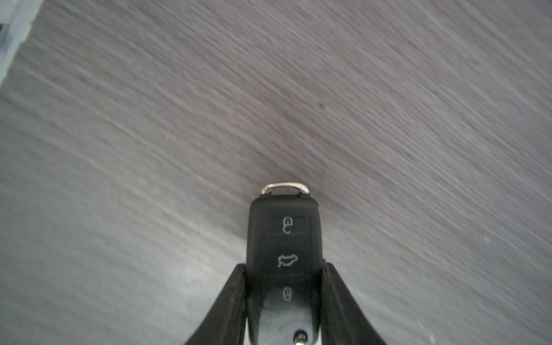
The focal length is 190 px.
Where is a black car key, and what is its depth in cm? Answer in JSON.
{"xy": [284, 262], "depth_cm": 8.0}
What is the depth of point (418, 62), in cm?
11.0
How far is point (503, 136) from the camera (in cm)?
11.9
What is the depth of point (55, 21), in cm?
9.3
